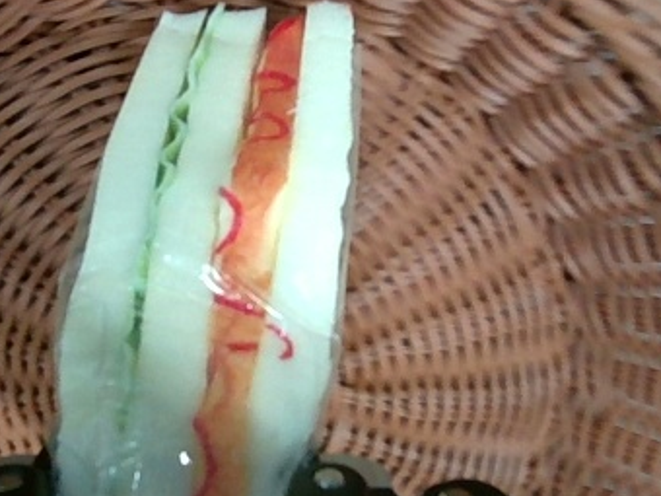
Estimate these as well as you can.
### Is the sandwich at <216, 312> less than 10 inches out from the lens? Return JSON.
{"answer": true}

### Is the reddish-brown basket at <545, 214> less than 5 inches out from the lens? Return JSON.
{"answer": false}

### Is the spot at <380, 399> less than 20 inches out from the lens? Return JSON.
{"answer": true}

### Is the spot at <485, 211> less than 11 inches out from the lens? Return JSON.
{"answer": true}

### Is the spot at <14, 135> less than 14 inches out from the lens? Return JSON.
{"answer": true}

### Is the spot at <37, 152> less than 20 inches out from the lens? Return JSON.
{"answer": true}

